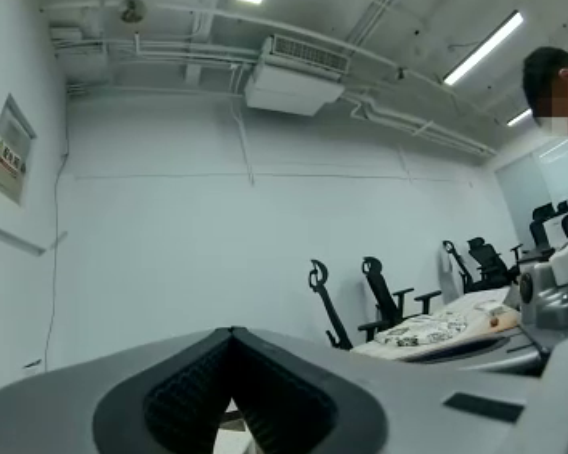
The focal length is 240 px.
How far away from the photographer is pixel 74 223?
1.367 m

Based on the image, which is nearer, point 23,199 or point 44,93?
point 23,199

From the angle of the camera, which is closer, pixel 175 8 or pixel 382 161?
pixel 175 8

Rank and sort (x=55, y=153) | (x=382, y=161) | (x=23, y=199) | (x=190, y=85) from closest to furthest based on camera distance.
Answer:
1. (x=23, y=199)
2. (x=55, y=153)
3. (x=190, y=85)
4. (x=382, y=161)

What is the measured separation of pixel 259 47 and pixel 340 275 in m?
2.363

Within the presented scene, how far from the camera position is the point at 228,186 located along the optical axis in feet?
6.848

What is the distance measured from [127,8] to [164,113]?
38.55 inches

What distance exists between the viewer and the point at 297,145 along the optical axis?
2.622 m

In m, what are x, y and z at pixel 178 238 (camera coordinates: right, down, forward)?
(-0.810, 0.094, 1.756)

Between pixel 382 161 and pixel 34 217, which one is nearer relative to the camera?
pixel 34 217

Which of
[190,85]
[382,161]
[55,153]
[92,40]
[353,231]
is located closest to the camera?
[92,40]

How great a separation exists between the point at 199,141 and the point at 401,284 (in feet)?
9.023

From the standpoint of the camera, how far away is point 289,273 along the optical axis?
2155 mm

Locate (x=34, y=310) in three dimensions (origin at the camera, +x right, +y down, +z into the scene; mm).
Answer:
(-1602, 602, 1030)

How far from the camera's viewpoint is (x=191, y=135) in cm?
203.1

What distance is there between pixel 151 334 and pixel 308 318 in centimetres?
132.0

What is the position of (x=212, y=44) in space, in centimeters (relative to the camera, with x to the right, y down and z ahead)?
(-55.5, -162.2, 173.7)

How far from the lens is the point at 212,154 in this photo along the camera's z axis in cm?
208.9

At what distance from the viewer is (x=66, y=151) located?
1417mm

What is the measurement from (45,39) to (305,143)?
262.7cm

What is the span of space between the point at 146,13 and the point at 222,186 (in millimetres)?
1596

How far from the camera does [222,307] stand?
5.860 feet

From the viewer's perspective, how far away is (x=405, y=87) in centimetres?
325.3
